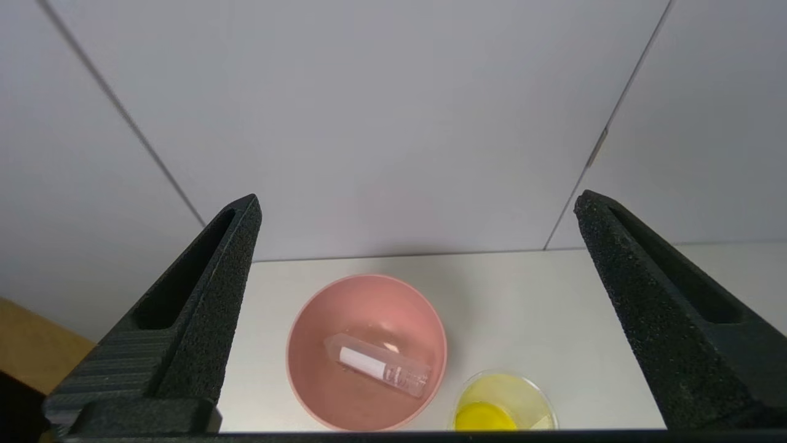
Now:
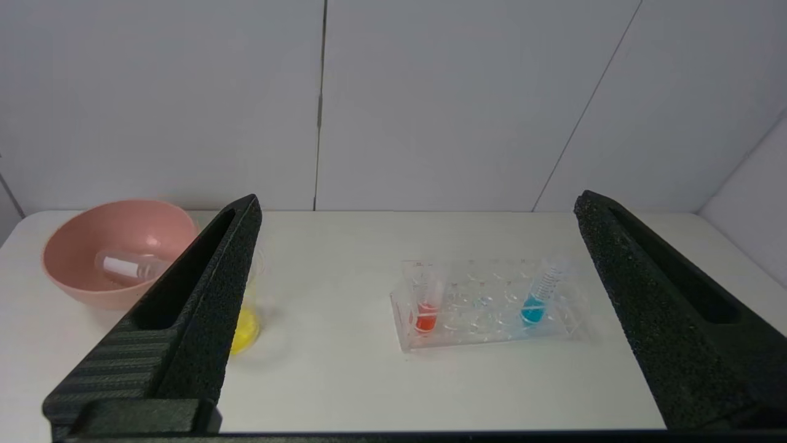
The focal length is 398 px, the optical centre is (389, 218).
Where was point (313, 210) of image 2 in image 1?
[544, 250]
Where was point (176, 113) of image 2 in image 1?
[409, 167]
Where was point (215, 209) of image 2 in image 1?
[432, 253]
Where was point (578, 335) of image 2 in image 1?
out of view
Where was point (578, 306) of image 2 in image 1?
out of view
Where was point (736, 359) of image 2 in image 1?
on the gripper
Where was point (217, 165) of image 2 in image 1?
[446, 214]
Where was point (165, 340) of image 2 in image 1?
on the gripper
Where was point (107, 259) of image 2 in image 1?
[344, 350]
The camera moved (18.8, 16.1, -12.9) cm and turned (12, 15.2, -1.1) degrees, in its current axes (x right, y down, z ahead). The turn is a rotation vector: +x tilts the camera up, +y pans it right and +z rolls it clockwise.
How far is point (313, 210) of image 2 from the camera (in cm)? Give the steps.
Match in image 1: (544, 250)
Lens distortion: small
With the camera's turn undone = (544, 250) rotated by (-12, -15.2, 1.1) degrees = (433, 334)
Shift in y = 334 - 210 = 124 px
Pixels from centre = 334 - 218 = 116 px
Depth = (focal length · move down - pixels from centre · move ahead) / shift = (398 · 16.1 - 116 · (-12.9)) / 124 = (6407.8 - (-1496.4)) / 124 = 7904.2 / 124 = 63.7 cm
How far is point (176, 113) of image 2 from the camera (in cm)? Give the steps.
Match in image 1: (409, 167)
Lens distortion: small
With the camera's turn undone = (409, 167) rotated by (-12, -15.2, 1.1) degrees = (302, 250)
Shift in y = 250 - 113 = 137 px
Pixels from centre = 250 - 218 = 32 px
Depth = (focal length · move down - pixels from centre · move ahead) / shift = (398 · 16.1 - 32 · (-12.9)) / 137 = (6407.8 - (-412.8)) / 137 = 6820.6 / 137 = 49.8 cm
